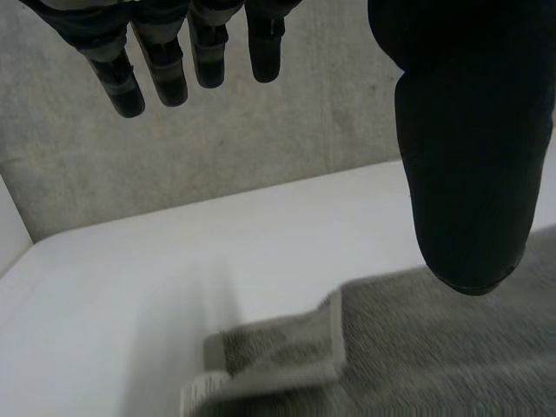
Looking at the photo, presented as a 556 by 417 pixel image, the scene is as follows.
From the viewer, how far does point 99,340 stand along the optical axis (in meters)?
0.338

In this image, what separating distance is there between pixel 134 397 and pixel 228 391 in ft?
0.264

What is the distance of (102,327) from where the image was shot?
1.163ft

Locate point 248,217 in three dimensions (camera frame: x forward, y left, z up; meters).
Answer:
(0.554, 0.048, -0.010)

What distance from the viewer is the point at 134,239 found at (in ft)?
1.764

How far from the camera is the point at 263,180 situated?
66.3cm

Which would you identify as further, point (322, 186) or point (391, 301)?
point (322, 186)

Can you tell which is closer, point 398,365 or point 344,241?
point 398,365

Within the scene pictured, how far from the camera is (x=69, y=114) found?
0.547 meters

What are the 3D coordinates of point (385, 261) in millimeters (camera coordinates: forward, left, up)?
(401, -125, -58)

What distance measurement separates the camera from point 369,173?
66.2cm

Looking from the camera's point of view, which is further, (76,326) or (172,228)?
(172,228)

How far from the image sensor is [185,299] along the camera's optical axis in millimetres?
384

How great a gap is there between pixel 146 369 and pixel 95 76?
1.514 feet

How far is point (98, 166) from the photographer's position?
1.914ft

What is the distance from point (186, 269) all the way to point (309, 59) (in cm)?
42.3

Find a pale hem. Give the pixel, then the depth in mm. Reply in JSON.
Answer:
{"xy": [287, 364], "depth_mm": 288}

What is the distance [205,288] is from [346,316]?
0.165 meters
